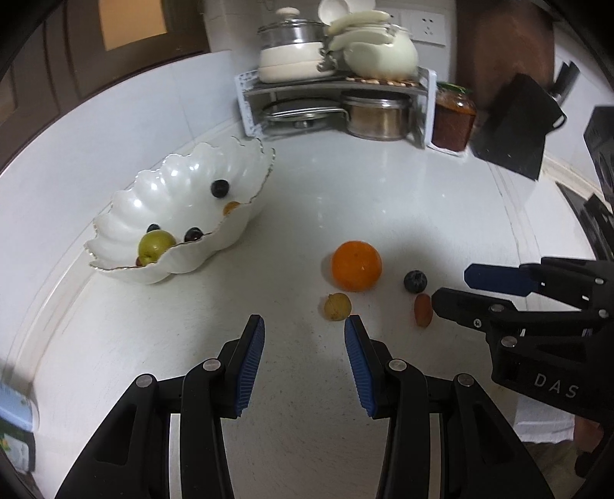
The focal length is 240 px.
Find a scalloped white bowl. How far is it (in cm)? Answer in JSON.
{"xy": [173, 196], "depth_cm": 34.8}
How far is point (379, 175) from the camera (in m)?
0.339
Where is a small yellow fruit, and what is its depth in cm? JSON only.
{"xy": [337, 307], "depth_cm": 18.5}
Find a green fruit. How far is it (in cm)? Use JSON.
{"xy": [154, 243], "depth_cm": 21.7}
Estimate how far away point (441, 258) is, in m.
0.222
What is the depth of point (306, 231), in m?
0.272
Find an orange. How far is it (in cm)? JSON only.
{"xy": [357, 262], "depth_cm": 19.2}
